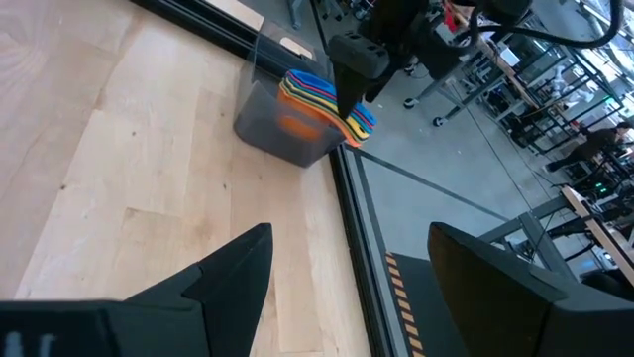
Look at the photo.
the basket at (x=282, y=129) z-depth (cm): 38
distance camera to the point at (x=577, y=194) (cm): 201
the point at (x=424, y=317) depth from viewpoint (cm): 172
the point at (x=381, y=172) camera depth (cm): 239
